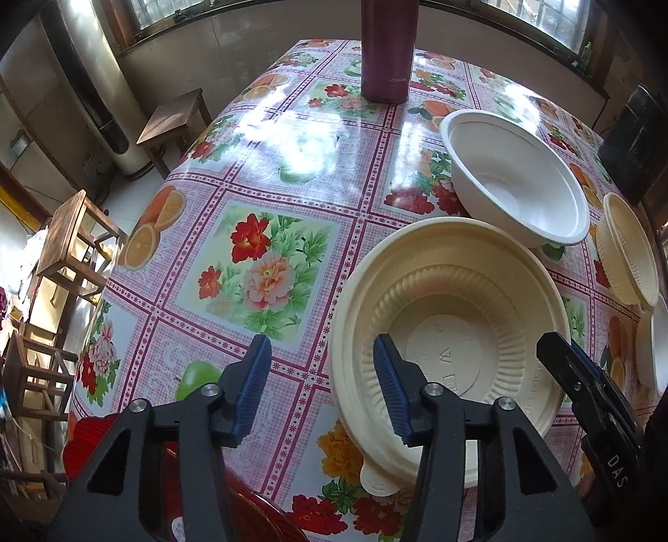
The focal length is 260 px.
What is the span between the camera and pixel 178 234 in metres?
0.19

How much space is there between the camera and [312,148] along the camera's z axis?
22.5cm

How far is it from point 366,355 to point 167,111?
4.269ft

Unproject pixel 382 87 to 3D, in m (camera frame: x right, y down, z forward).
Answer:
(0.072, -0.220, 0.240)

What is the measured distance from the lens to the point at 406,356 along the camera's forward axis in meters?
0.15

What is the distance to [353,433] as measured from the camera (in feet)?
0.30

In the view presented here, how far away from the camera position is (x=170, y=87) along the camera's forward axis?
1.08 metres

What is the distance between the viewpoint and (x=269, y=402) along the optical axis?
5.53 inches

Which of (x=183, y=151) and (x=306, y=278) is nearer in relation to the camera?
(x=306, y=278)

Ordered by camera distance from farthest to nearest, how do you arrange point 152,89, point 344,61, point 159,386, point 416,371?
point 152,89
point 344,61
point 159,386
point 416,371

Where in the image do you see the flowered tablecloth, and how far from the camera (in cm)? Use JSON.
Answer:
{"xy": [267, 266], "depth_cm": 17.7}

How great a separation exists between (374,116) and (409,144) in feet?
0.20

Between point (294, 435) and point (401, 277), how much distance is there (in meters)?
0.12

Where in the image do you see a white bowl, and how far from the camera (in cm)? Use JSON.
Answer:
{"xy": [517, 179], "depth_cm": 18.8}

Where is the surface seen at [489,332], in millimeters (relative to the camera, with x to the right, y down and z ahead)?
(115, 40, 145)

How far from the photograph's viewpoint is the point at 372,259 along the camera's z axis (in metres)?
0.12

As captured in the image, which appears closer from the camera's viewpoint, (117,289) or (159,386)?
(159,386)

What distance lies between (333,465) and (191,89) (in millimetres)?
1765

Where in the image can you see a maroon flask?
[388, 49]

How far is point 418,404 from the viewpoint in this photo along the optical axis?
2.72 inches
